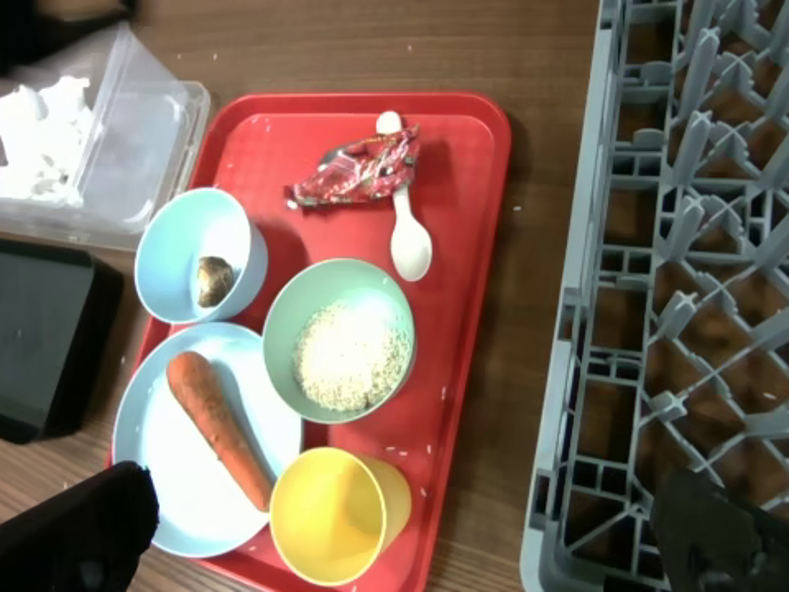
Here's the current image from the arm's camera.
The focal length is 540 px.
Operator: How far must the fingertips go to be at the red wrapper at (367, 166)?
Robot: 37.0 centimetres
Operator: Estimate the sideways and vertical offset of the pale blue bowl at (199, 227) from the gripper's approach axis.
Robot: 17.9 centimetres to the left and 7.0 centimetres down
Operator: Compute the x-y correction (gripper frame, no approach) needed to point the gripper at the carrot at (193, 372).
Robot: 16.8 centimetres to the left and 16.3 centimetres down
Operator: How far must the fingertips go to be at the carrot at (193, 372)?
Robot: 37.2 centimetres
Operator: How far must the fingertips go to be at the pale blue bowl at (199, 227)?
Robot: 42.4 centimetres
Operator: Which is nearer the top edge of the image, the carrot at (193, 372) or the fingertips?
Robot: the carrot at (193, 372)
